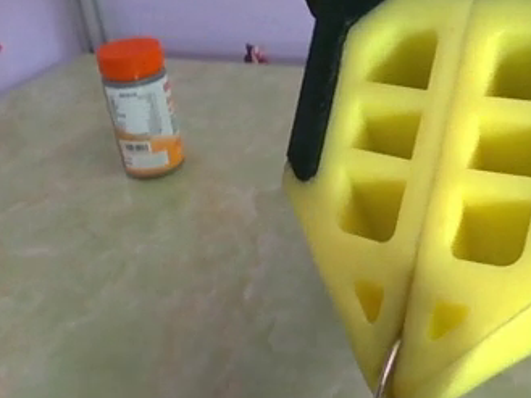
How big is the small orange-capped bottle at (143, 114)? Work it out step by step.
Physical size ~ 11.3 cm
Endpoints: (126, 40), (158, 174)
Size in the image = sqrt((158 - 126)**2 + (174 - 40)**2) = 138 px
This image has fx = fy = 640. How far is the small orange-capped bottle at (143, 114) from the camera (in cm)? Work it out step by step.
Distance = focal length * physical size / size in the image = 640 * 11.3 / 138 = 52.4 cm
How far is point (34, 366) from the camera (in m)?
0.36
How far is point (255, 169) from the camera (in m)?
0.55
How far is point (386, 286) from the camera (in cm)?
9.6
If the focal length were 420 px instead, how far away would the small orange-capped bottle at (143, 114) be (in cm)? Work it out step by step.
Distance = focal length * physical size / size in the image = 420 * 11.3 / 138 = 34.4 cm
